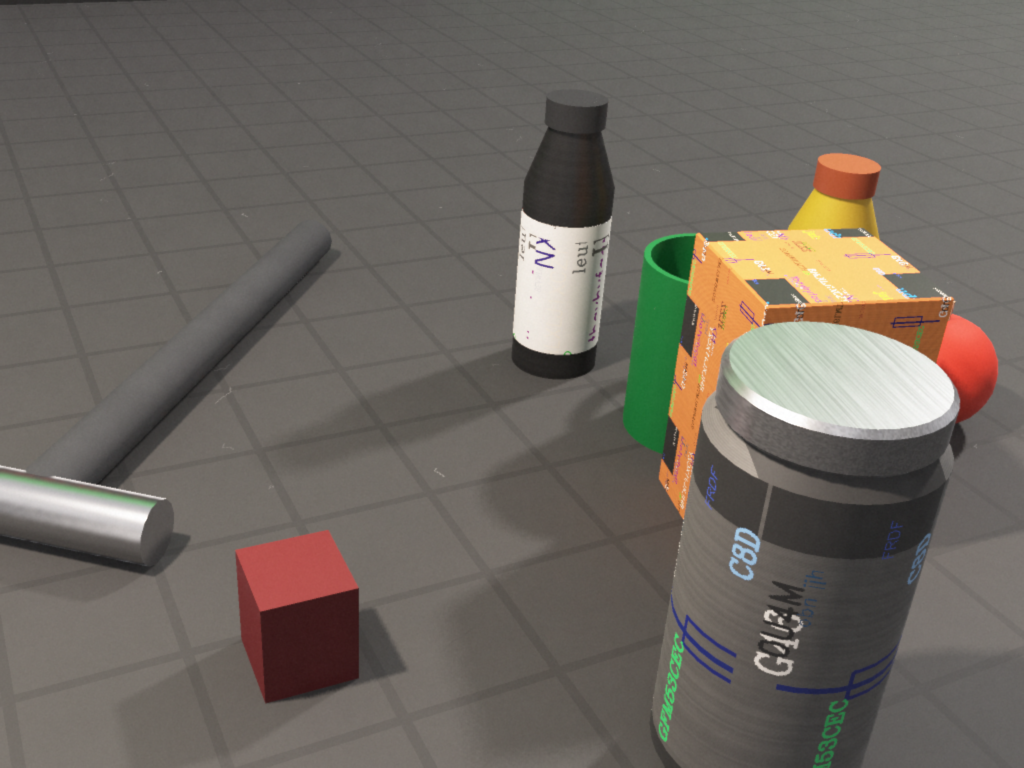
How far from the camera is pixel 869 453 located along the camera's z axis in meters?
0.290

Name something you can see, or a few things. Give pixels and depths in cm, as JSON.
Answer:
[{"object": "jar", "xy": [800, 547], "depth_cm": 30.4}]

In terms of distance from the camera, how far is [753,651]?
0.325m

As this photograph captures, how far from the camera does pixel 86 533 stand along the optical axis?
439mm

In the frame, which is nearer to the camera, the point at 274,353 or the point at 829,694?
the point at 829,694

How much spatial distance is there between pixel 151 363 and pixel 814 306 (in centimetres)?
30.7

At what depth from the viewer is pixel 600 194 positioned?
1.833ft

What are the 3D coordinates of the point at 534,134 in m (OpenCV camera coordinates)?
(0.019, -0.212, 0.973)

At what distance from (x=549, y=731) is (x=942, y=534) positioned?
0.217 metres

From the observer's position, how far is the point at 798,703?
330 mm

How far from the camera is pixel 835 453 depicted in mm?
292

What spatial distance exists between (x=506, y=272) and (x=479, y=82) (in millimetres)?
447

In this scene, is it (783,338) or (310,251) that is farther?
(310,251)

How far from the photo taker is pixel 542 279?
1.895 feet

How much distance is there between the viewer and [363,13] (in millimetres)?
1339

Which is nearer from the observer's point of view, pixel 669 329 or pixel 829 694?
pixel 829 694

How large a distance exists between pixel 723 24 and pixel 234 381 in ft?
3.372

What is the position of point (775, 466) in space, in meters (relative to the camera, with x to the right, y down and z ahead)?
(0.070, 0.022, 0.302)
